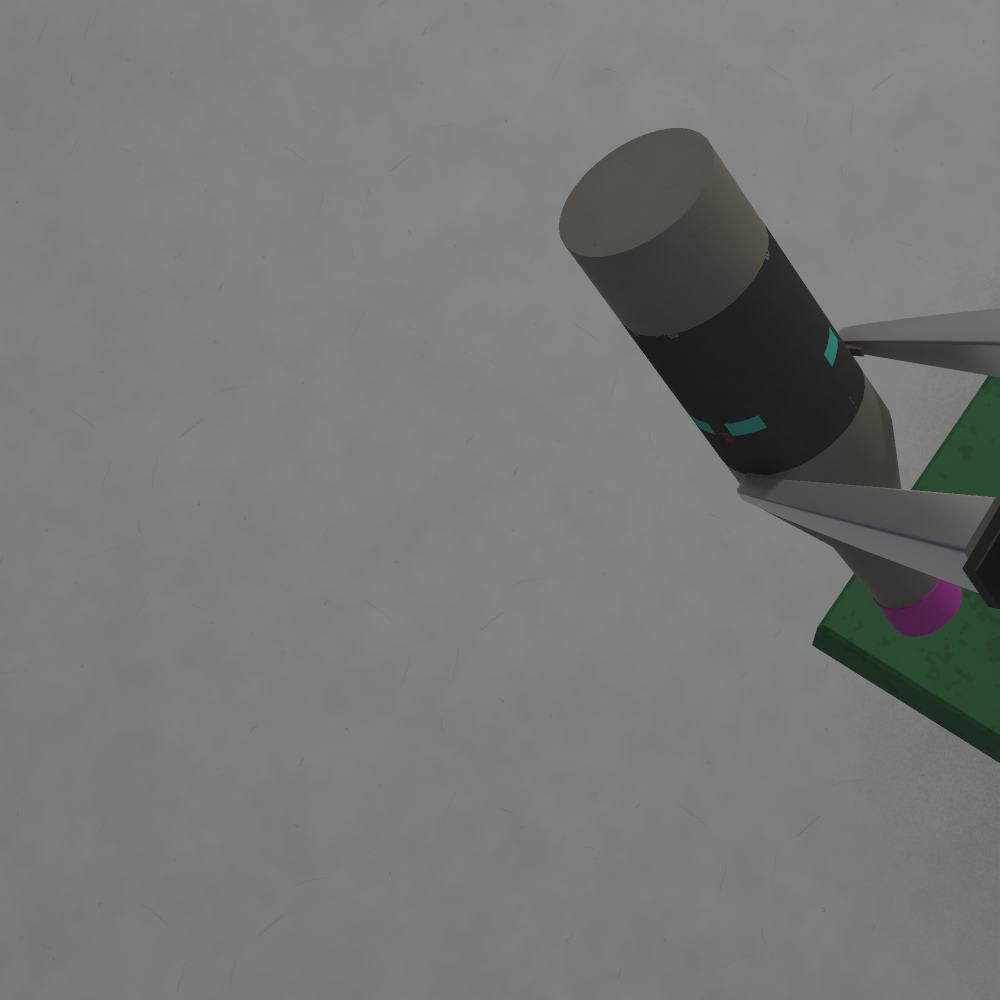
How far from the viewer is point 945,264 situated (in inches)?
92.66

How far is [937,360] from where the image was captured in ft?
3.318

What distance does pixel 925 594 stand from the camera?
3.535 ft

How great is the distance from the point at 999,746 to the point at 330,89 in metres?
1.245

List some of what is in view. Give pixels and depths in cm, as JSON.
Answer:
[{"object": "bottle", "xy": [740, 339], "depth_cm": 97.2}]

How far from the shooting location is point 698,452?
2291mm

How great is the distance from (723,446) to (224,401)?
52.41 inches

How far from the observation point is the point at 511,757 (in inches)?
86.44

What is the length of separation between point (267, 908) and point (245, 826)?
2.62 inches

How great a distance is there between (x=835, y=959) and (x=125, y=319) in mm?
772

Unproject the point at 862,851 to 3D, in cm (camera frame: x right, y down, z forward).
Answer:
(27.6, 26.8, 216.7)

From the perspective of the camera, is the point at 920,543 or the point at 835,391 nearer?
the point at 920,543

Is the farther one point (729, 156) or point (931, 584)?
point (729, 156)

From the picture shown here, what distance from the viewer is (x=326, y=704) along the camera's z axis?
221.2 centimetres

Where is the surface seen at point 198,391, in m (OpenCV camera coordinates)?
(-0.245, -0.088, 2.312)

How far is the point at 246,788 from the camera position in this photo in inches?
86.10

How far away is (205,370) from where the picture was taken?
2.319 meters
